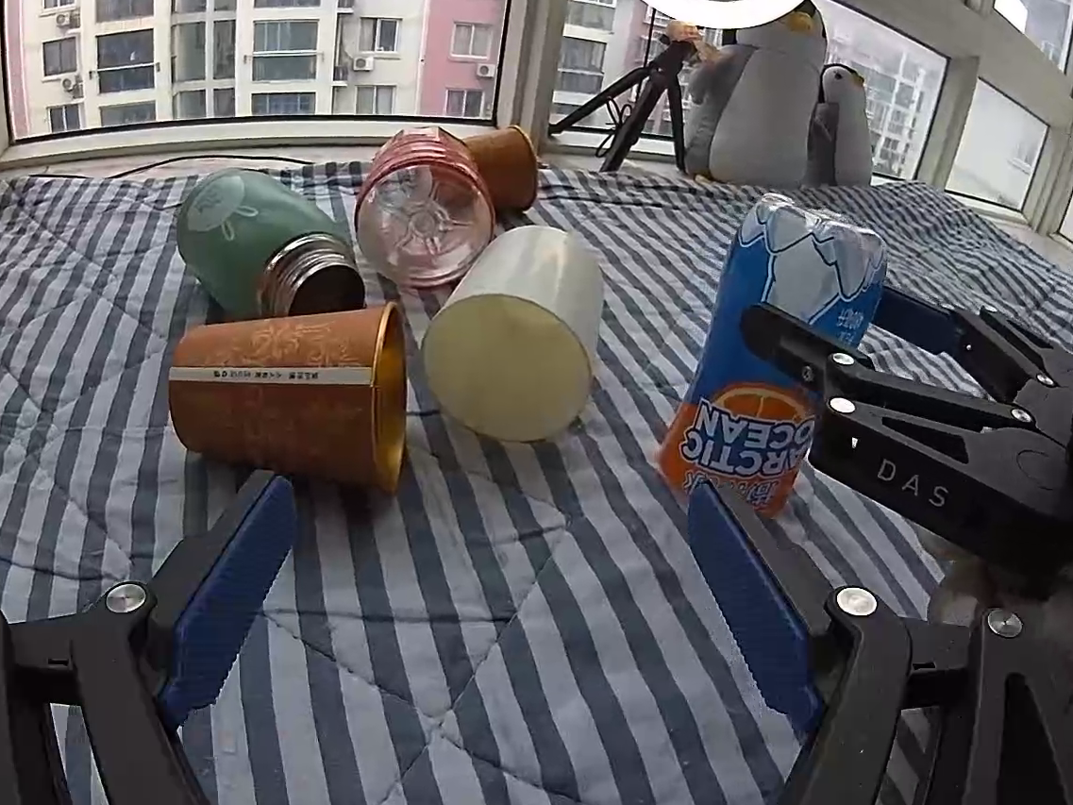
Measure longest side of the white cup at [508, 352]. 10.2 centimeters
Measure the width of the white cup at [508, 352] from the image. 6.6 centimeters
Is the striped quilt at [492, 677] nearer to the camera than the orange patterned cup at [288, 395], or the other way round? the striped quilt
